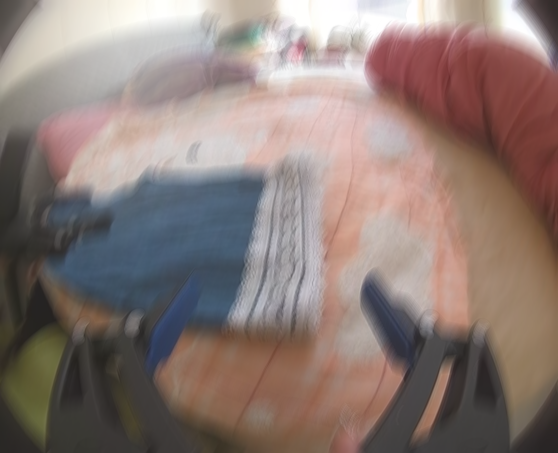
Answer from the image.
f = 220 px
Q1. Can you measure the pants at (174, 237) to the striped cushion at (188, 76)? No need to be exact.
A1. approximately 0.81m

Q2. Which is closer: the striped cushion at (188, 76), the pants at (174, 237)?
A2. the pants

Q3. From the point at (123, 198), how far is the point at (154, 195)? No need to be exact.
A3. approximately 0.08m

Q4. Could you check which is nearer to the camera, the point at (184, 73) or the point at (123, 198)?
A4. the point at (123, 198)

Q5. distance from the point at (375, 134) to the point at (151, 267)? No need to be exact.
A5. approximately 0.42m

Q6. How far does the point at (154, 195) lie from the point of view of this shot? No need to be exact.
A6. approximately 0.28m

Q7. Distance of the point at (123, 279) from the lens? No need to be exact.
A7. approximately 0.18m

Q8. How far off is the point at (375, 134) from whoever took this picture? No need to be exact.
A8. approximately 0.36m

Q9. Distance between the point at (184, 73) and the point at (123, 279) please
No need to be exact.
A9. approximately 0.86m

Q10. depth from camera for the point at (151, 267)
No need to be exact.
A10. approximately 0.19m

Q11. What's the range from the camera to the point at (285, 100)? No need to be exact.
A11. approximately 0.57m

